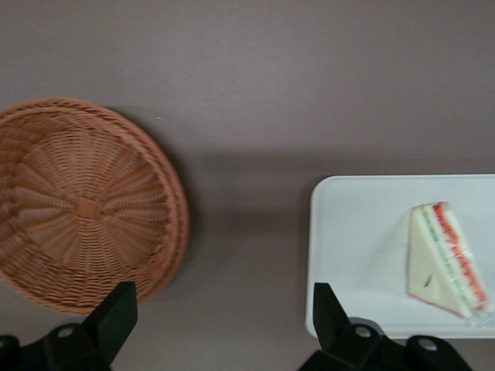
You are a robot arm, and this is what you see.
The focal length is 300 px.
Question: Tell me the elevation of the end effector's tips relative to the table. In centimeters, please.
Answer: 26.6

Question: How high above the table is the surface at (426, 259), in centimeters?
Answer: 4.1

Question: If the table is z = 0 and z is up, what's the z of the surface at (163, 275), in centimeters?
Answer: 5.7

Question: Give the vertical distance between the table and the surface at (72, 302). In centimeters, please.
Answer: 4.6

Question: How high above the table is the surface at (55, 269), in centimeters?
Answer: 1.9

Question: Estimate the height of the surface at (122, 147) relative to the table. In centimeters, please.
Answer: 1.6

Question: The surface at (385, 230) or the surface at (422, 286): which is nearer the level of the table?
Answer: surface at (385, 230)

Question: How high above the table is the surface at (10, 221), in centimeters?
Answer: 2.0

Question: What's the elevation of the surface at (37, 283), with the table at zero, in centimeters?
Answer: 4.0

